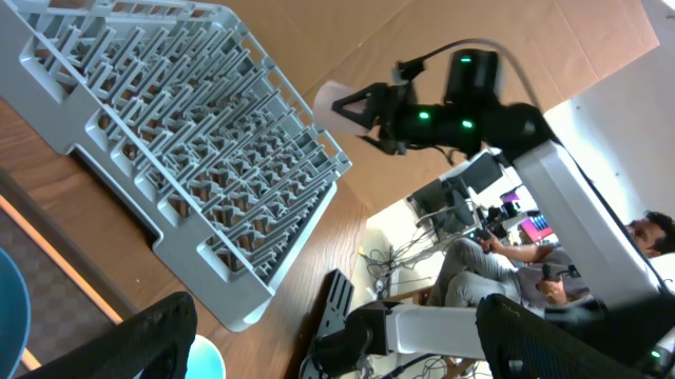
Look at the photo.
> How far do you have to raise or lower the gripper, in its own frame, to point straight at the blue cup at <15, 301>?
13.3 cm down
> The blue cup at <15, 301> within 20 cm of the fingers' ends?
no
